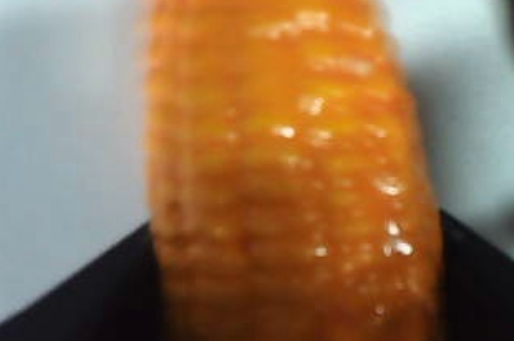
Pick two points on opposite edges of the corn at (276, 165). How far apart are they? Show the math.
Actual size ≈ 4.1 cm
Endpoints: (146, 172), (426, 158)
Size in the image = √((426 - 146)² + (172 - 158)²) = 280 px
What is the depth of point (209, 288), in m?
0.098
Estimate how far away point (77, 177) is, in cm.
14.3
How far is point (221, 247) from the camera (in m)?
0.098
